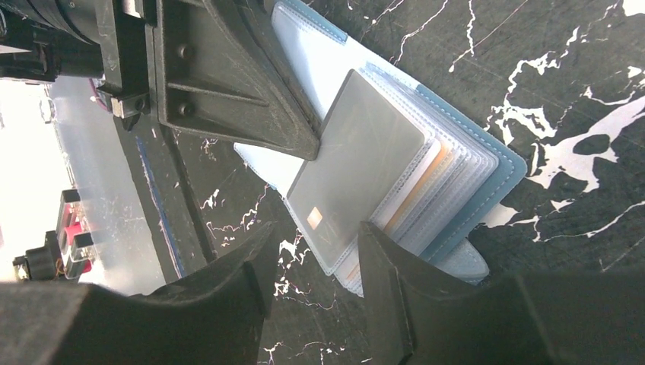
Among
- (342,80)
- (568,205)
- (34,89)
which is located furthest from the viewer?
(34,89)

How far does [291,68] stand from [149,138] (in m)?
0.287

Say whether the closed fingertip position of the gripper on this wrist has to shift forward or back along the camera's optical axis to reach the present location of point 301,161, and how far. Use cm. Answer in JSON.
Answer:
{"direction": "forward", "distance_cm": 3.6}

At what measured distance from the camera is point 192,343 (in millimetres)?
55

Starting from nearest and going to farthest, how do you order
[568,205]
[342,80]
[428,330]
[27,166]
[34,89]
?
1. [428,330]
2. [568,205]
3. [342,80]
4. [34,89]
5. [27,166]

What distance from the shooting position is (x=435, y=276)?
8.3cm

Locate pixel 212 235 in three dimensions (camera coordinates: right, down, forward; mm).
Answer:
(-105, 47, 313)

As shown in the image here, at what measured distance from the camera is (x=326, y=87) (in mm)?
169

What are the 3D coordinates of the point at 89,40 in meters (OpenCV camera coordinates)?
(-0.123, -0.076, 0.171)

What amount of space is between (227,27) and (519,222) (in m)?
0.145

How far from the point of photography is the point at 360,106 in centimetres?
14.8

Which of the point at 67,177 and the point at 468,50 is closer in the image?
the point at 468,50

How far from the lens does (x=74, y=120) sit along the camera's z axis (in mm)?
657

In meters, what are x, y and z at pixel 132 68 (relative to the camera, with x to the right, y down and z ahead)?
(-0.091, -0.056, 0.156)

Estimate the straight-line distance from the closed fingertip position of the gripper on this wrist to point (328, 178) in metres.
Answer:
0.030

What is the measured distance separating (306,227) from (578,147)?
0.417ft

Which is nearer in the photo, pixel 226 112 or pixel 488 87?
pixel 488 87

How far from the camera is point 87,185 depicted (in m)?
0.669

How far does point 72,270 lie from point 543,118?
1.044 meters

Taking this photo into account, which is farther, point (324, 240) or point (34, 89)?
point (34, 89)

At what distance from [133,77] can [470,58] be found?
0.153 metres

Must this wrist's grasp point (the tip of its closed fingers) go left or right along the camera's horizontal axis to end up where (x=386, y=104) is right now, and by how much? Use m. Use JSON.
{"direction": "right", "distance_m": 0.028}

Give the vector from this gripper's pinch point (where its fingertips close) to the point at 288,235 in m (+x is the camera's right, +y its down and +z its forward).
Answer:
(-0.022, 0.016, 0.082)

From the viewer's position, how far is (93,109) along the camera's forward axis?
21.45 inches

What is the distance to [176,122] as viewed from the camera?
0.560 feet

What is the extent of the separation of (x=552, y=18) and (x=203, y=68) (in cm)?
14.7

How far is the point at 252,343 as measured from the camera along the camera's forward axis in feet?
0.328
